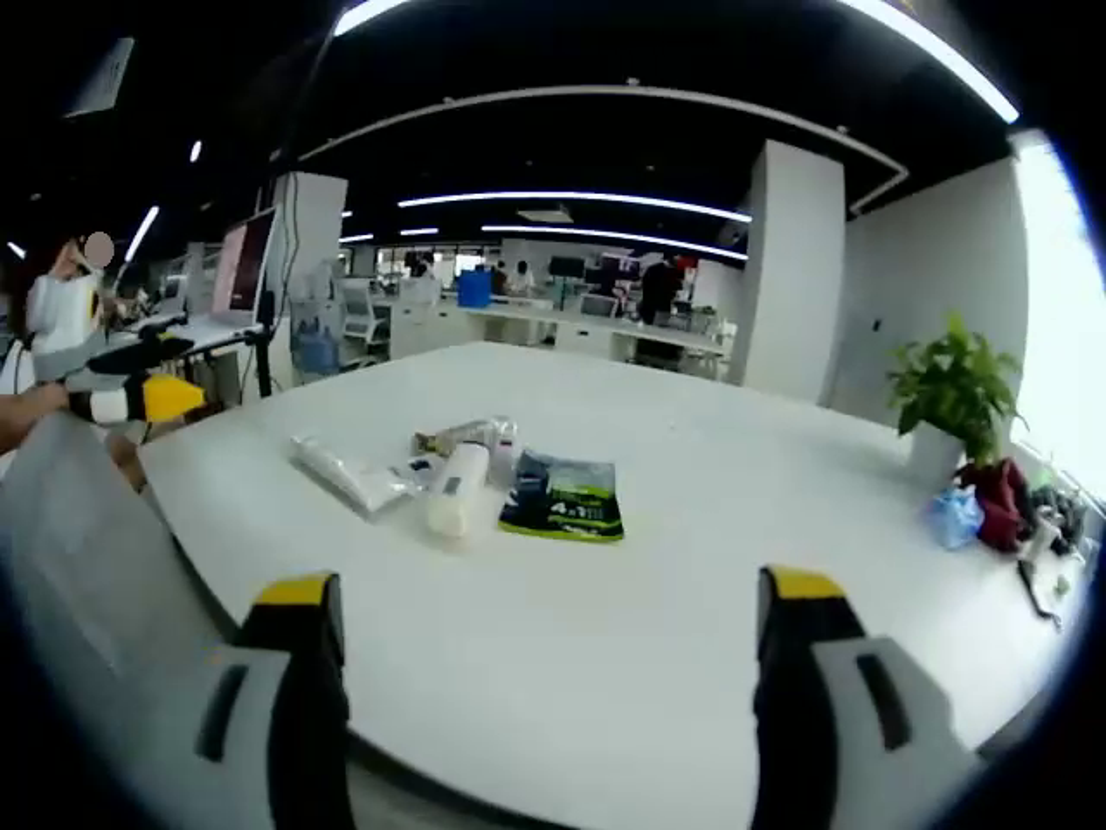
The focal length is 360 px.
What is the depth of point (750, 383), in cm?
245.7
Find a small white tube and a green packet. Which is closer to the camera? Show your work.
Small white tube: at (462, 476), depth: about 31.9 cm
Green packet: at (559, 500), depth: about 36.4 cm
Compare the depths: 31.9 < 36.4
Answer: small white tube
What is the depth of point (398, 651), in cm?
17.5
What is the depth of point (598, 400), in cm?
73.9
